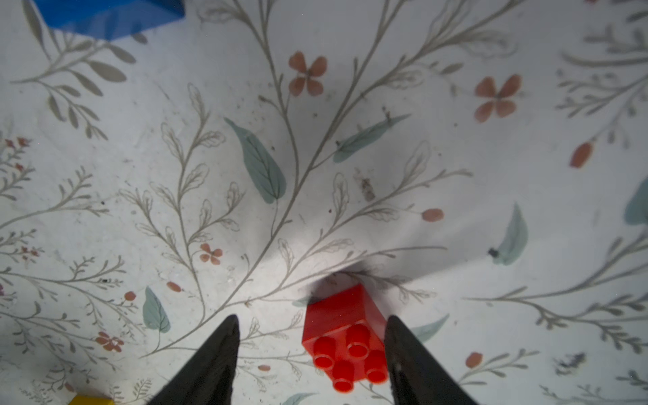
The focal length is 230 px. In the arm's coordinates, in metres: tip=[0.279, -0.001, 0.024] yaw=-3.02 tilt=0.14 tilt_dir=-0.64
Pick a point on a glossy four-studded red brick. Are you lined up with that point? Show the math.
Glossy four-studded red brick: pixel (345, 336)
Going straight down, the gripper lands at: (317, 311)
Gap right in the image ≈ 0.012 m
Gap up in the image ≈ -0.002 m
Image right, in the arm's axes = (cos(yaw), sin(yaw)) = (cos(-3.02), sin(-3.02)) = (-0.993, -0.121)
Image up, in the arm's axes = (-sin(yaw), cos(yaw)) = (0.121, -0.993)
Move = gap right × image right + gap up × image up = 0.012 × (-0.993, -0.121) + (-0.002) × (0.121, -0.993) = (-0.012, 0.001) m
Goal = tip + move = (0.279, -0.001) + (-0.012, 0.001) = (0.267, 0.000) m
Distance to move = √((-0.012)² + 0.001²) = 0.012 m
Lined up (within 0.02 m)? 0.012 < 0.02, so yes
